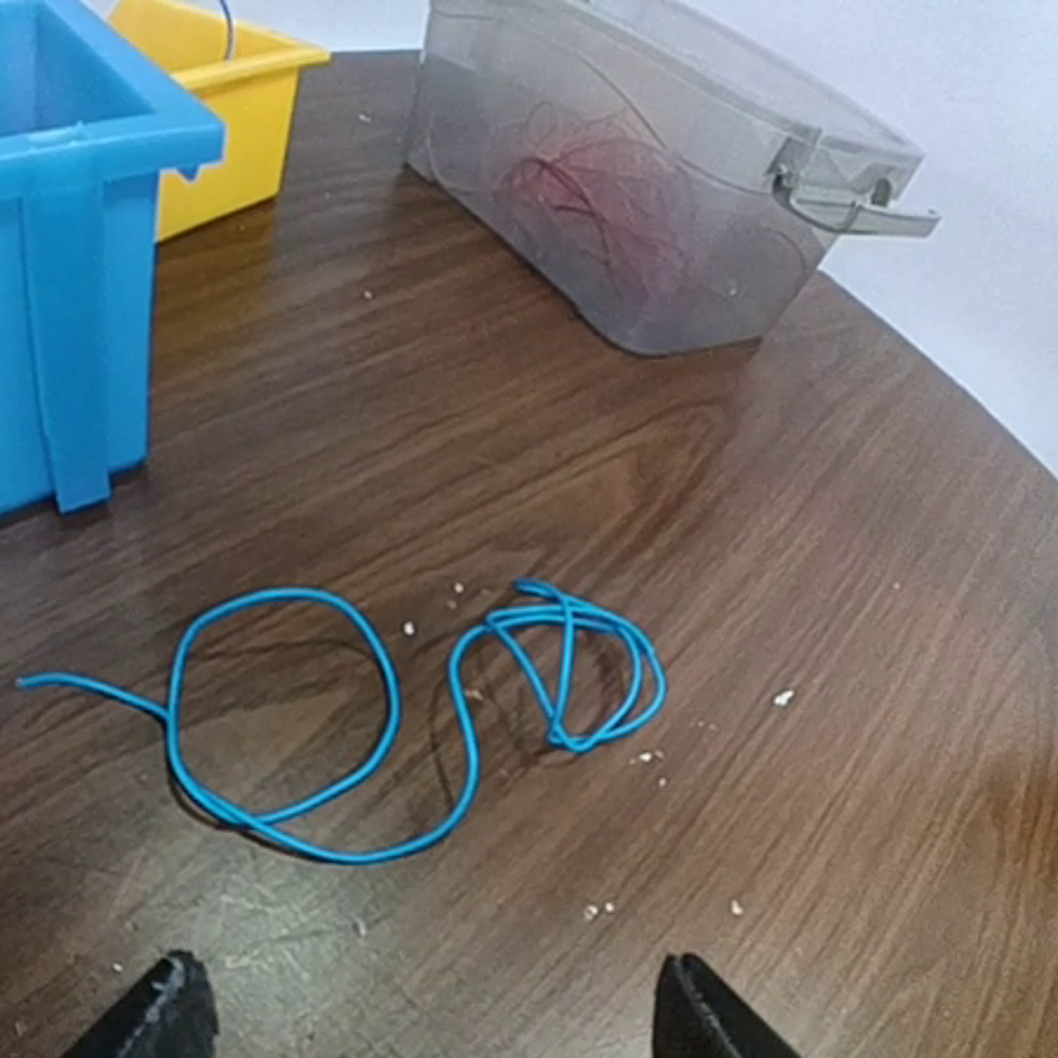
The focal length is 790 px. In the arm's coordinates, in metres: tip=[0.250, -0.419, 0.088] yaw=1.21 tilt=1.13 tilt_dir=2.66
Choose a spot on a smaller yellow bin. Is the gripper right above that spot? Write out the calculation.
Smaller yellow bin: pixel (250, 88)
Where the gripper would land: (348, 1051)
Offset right in the image ≈ -0.079 m
Offset up in the image ≈ 0.317 m
Image right, in the arm's axes = (cos(yaw), sin(yaw)) = (cos(1.21), sin(1.21)) = (0.353, 0.936)
Image up, in the arm's axes = (-sin(yaw), cos(yaw)) = (-0.936, 0.353)
Move = offset right × image right + offset up × image up = -0.079 × (0.353, 0.936) + 0.317 × (-0.936, 0.353) = (-0.325, 0.038) m
New position = tip + move = (0.250, -0.419) + (-0.325, 0.038) = (-0.075, -0.381) m
Distance to move = √((-0.325)² + 0.038²) = 0.327 m
Lined up (within 0.02 m)? 0.327 ≥ 0.02, so no
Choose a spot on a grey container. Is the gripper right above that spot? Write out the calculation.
Grey container: pixel (673, 175)
Where the gripper would land: (348, 1051)
Offset right in the image ≈ 0.088 m
Offset up in the image ≈ 0.273 m
Image right, in the arm's axes = (cos(yaw), sin(yaw)) = (cos(1.21), sin(1.21)) = (0.353, 0.936)
Image up, in the arm's axes = (-sin(yaw), cos(yaw)) = (-0.936, 0.353)
Move = offset right × image right + offset up × image up = 0.088 × (0.353, 0.936) + 0.273 × (-0.936, 0.353) = (-0.224, 0.179) m
New position = tip + move = (0.250, -0.419) + (-0.224, 0.179) = (0.026, -0.240) m
Distance to move = √((-0.224)² + 0.179²) = 0.287 m
Lined up (within 0.02 m)? 0.287 ≥ 0.02, so no
